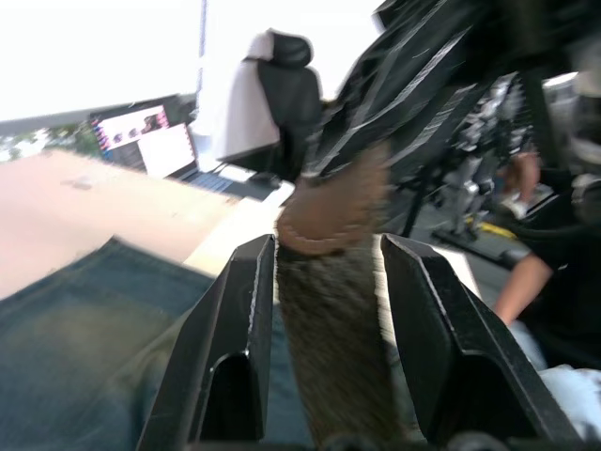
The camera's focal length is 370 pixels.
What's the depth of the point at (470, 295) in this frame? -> about 7.0cm
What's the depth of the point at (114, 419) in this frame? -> about 25.2cm
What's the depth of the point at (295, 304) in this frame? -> about 10.0cm
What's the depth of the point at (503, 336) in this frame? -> about 6.3cm
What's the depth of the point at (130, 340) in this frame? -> about 32.1cm
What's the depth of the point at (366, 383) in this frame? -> about 9.1cm
